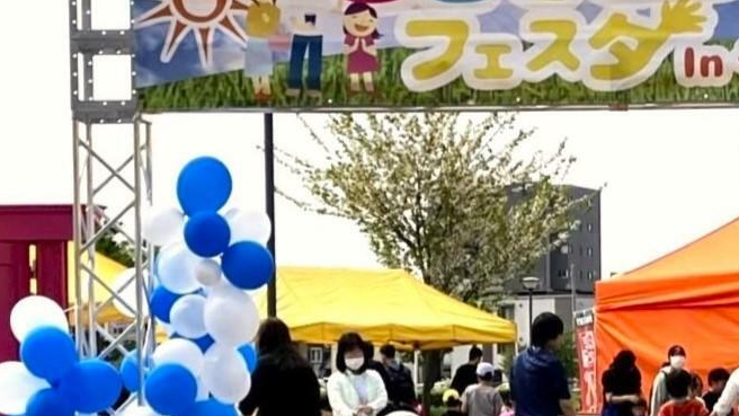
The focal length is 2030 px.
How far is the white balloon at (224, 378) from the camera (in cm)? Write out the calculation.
Opposite edges: (226, 346), (227, 403)
True size ≈ 31.3 cm
Apparent size = √((227 - 226)² + (403 - 346)²) = 57 px
Depth = focal length · true size / apparent size = 2030 · 31.3 / 57 = 1114.7 cm
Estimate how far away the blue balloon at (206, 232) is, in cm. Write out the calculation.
Opposite edges: (182, 235), (230, 235)
True size ≈ 26.0 cm
Apparent size = 230 - 182 = 48 px
Depth = focal length · true size / apparent size = 2030 · 26.0 / 48 = 1099.6 cm
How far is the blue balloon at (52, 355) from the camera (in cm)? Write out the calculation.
Opposite edges: (29, 332), (69, 372)
True size ≈ 28.6 cm
Apparent size = √((69 - 29)² + (372 - 332)²) = 57 px
Depth = focal length · true size / apparent size = 2030 · 28.6 / 57 = 1018.6 cm
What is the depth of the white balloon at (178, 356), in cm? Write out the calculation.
Opposite edges: (153, 351), (204, 366)
True size ≈ 27.9 cm
Apparent size = √((204 - 153)² + (366 - 351)²) = 53 px
Depth = focal length · true size / apparent size = 2030 · 27.9 / 53 = 1068.6 cm
